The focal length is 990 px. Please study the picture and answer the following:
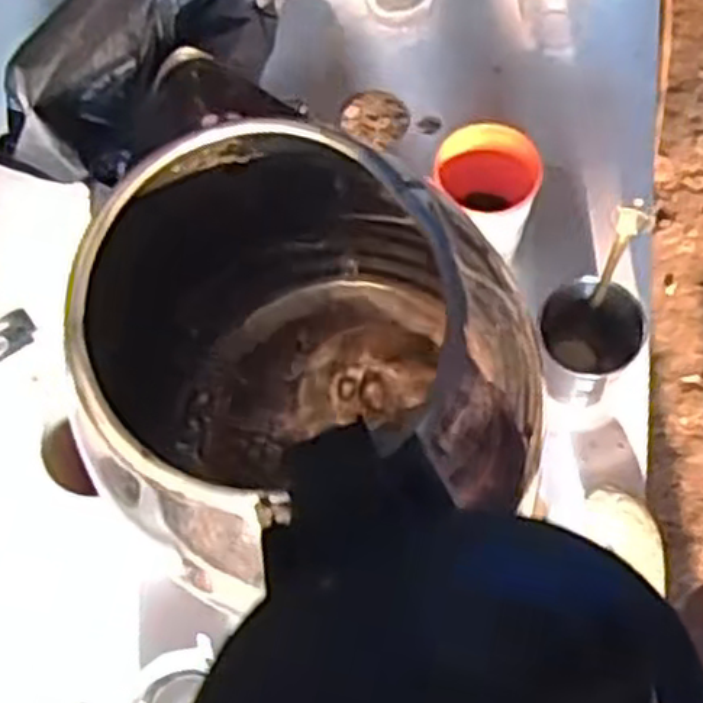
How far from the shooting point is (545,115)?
0.889 m

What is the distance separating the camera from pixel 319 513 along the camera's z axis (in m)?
0.219

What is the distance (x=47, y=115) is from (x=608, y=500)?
50.9 centimetres

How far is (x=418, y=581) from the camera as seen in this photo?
0.193 metres

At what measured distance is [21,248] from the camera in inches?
32.74

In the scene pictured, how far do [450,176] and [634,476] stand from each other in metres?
0.254

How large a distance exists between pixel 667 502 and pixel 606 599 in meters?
1.275

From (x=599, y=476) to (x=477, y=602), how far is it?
0.544 meters

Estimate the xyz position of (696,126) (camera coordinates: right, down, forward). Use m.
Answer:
(0.564, -0.362, 1.628)

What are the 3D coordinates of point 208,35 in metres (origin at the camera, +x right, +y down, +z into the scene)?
(-0.110, -0.244, 0.813)

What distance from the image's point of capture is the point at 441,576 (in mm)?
192

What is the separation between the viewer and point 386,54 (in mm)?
896

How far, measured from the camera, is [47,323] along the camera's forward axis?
79.5 centimetres

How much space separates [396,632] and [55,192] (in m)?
0.729

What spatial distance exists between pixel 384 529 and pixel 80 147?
692 mm

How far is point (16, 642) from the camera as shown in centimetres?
71.9

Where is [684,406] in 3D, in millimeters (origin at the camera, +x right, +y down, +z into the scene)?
(488, 81, 1423)

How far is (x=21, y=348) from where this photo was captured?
2.585ft
